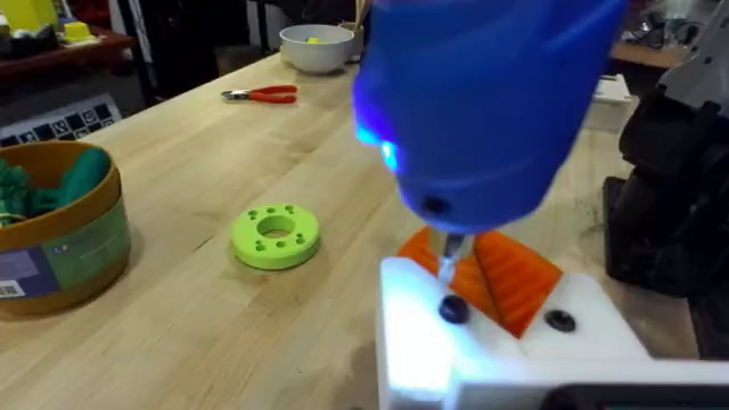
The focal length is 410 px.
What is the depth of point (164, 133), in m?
0.626
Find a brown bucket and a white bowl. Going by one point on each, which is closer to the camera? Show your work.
Brown bucket: at (57, 246), depth ≈ 31.4 cm
White bowl: at (317, 46), depth ≈ 79.5 cm
Comparison: 31.4 < 79.5
Closer to the camera: brown bucket
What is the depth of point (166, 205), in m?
0.479
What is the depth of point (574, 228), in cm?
47.3
